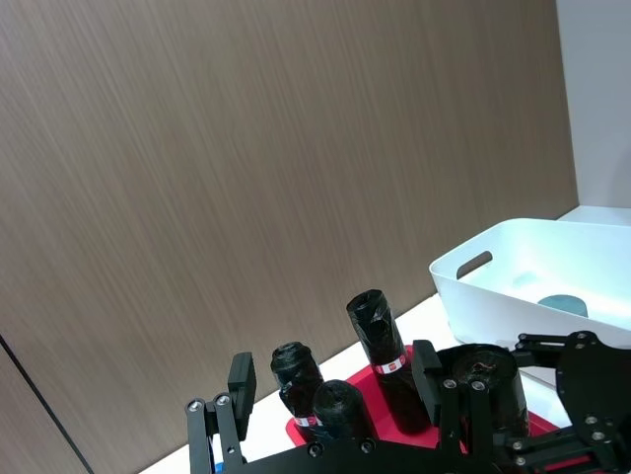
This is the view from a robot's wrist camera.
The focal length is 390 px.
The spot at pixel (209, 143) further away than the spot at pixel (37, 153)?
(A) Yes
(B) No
A
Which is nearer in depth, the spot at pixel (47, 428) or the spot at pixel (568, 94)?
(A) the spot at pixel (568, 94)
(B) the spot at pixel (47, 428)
B
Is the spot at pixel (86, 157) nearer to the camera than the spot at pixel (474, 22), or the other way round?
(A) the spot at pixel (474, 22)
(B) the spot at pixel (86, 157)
B
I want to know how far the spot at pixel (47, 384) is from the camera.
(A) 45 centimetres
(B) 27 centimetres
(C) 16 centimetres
A
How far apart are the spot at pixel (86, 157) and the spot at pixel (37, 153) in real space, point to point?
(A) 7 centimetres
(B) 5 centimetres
B
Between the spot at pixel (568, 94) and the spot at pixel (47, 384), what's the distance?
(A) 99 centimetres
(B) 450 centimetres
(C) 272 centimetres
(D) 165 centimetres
A
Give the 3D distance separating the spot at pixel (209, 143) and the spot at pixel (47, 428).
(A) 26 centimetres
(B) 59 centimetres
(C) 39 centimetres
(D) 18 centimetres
C
